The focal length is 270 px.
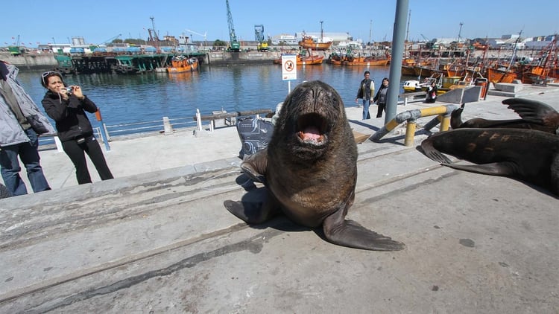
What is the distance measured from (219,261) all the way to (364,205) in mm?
1767

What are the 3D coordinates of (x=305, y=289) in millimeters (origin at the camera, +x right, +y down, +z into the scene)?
(196, 985, 2031)

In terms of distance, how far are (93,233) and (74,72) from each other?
246ft

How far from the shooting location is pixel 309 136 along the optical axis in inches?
85.4

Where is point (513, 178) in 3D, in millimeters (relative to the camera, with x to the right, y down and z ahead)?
(3279, 297, 3838)

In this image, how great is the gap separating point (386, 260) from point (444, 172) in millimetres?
2442

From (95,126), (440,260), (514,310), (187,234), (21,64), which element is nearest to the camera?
(514,310)

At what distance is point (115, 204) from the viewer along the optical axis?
3250mm

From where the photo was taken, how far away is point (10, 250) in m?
2.54

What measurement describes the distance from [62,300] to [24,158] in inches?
129

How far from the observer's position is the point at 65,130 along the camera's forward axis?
4.01 metres

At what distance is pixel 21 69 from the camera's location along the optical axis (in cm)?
6384

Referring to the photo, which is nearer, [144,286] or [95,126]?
[144,286]

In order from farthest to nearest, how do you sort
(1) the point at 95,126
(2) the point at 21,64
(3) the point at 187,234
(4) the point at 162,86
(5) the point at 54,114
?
(2) the point at 21,64, (4) the point at 162,86, (1) the point at 95,126, (5) the point at 54,114, (3) the point at 187,234

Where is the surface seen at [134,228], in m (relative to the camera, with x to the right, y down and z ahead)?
(-1.48, 0.73, 2.81)

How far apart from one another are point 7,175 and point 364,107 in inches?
416

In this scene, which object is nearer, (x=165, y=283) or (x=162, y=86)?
(x=165, y=283)

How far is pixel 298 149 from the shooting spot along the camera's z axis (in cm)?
217

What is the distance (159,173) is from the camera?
4.01m

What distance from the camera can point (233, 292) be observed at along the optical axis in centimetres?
202

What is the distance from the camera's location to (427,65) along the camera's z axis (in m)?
47.7

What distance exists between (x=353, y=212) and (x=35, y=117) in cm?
460

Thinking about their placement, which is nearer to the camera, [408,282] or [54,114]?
[408,282]
